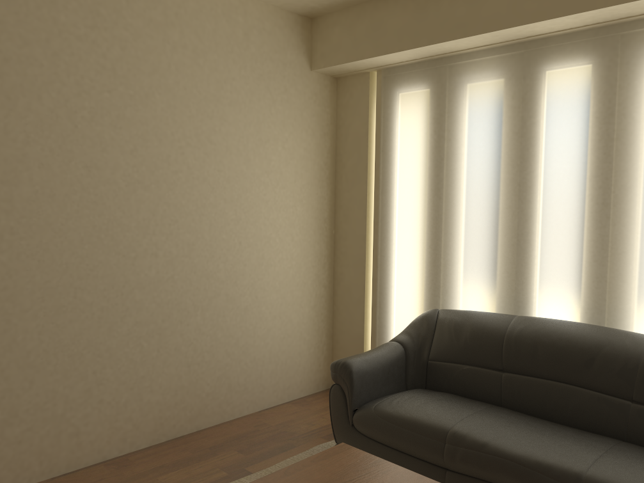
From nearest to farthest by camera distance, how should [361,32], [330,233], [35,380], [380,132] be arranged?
[35,380] < [361,32] < [380,132] < [330,233]

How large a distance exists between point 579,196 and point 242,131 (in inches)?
88.2

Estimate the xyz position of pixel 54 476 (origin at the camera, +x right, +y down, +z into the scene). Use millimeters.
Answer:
(-1511, 1327, 3204)

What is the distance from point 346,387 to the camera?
3.28 m

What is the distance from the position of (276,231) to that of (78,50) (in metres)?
1.81

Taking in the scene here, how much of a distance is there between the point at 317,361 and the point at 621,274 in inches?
95.3

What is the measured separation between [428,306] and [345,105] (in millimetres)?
1744

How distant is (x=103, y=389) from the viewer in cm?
338

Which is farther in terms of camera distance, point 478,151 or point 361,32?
point 361,32

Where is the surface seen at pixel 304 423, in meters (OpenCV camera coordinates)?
(-0.13, 1.30, 4.04)

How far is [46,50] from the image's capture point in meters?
3.04

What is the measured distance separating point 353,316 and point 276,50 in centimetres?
215

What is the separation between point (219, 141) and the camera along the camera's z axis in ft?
12.7

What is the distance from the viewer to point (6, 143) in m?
2.93

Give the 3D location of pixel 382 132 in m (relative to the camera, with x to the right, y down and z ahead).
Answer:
(0.46, -0.84, 4.33)

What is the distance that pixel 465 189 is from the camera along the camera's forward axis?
3.86m

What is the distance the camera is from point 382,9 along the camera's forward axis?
3934 mm

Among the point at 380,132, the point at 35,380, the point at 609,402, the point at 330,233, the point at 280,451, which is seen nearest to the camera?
the point at 609,402

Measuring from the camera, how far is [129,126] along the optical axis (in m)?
3.40

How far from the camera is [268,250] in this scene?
4.24 meters

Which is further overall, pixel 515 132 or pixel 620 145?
pixel 515 132

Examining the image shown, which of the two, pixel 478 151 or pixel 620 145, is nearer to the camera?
pixel 620 145

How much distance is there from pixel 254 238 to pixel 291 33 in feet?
5.16
